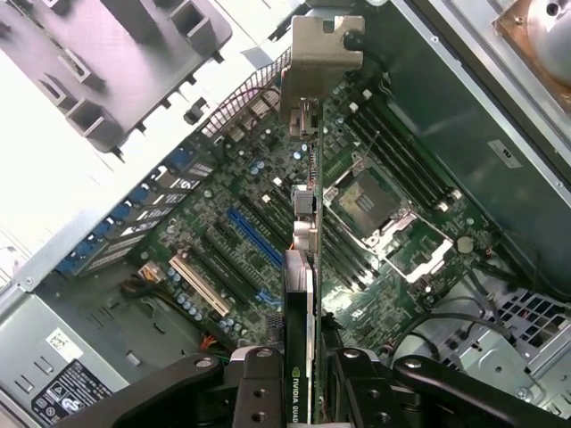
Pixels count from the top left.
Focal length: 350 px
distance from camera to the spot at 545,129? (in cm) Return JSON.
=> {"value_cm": 42.3}
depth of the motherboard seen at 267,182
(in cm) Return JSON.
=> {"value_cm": 39.1}
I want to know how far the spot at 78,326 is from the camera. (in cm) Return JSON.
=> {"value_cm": 25.7}
